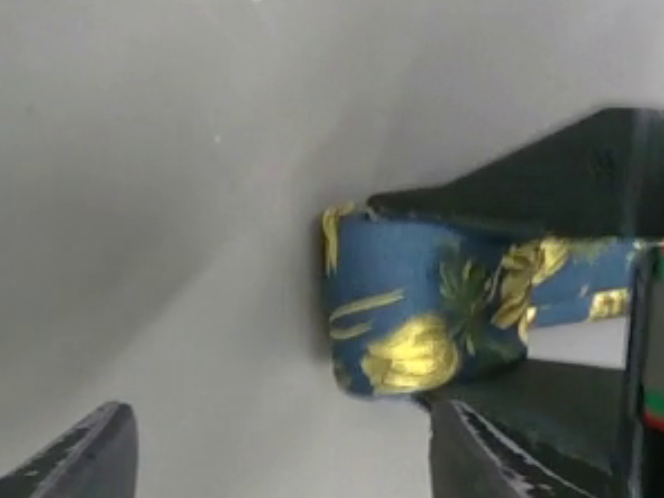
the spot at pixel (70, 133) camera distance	6.3 inches
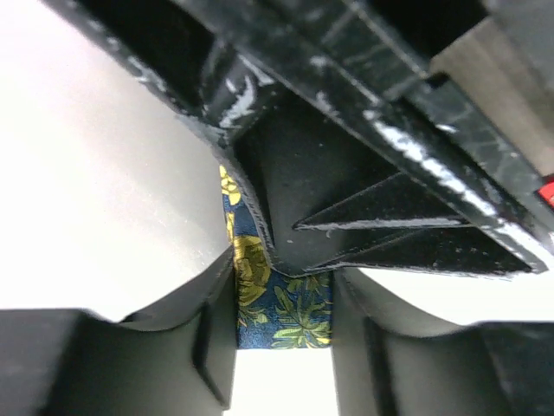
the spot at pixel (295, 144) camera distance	2.7 inches
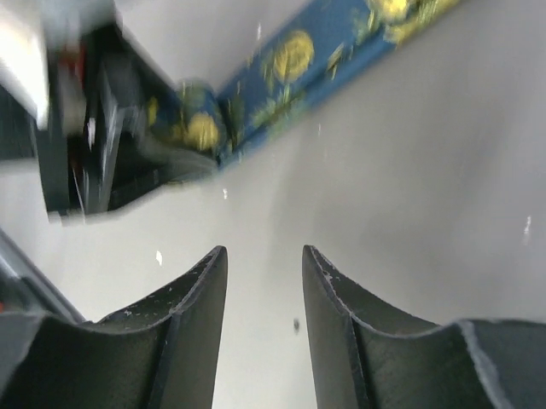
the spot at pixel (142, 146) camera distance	6.1 inches
